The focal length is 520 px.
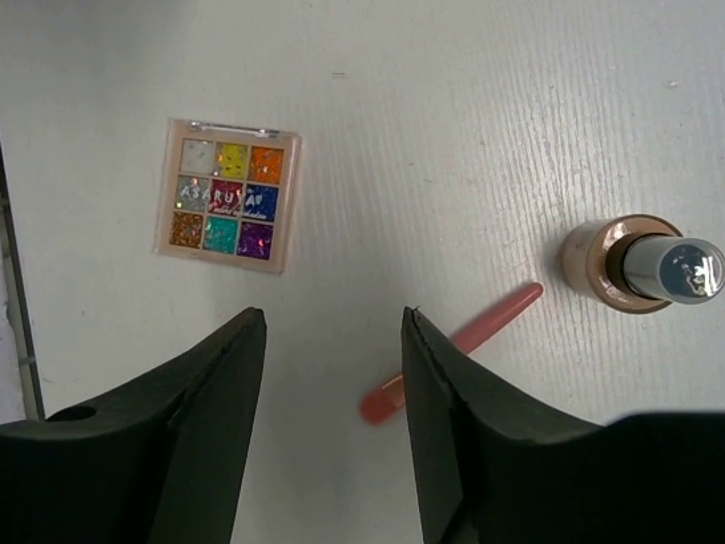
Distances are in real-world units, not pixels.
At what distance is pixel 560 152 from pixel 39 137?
0.920 ft

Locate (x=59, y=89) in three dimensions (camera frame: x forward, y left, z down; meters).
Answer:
(0.286, 0.171, -0.102)

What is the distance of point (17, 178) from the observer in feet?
0.961

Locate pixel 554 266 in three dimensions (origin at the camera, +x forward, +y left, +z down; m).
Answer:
(0.243, -0.089, -0.003)

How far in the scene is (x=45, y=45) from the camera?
286 mm

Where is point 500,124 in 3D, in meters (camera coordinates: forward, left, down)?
(0.244, -0.065, -0.069)

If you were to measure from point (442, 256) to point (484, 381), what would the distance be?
6.35 inches

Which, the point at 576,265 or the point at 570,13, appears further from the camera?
the point at 570,13

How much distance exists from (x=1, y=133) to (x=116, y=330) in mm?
134

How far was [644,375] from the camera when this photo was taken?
0.239 metres

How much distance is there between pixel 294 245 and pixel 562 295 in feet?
0.431

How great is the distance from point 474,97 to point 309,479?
8.16 inches

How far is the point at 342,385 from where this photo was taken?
26.4cm

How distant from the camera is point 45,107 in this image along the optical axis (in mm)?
288

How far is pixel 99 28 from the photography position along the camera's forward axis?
279mm

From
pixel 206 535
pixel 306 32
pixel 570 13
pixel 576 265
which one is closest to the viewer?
pixel 206 535

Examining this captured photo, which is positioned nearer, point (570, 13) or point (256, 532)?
point (570, 13)

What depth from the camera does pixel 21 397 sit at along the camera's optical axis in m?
0.296

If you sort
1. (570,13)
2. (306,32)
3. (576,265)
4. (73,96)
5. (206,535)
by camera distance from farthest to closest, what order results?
(73,96)
(306,32)
(570,13)
(576,265)
(206,535)

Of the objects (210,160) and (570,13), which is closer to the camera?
(570,13)

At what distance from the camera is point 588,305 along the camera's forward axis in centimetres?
24.1

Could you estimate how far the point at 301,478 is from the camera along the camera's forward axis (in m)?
0.270

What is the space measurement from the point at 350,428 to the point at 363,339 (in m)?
0.046
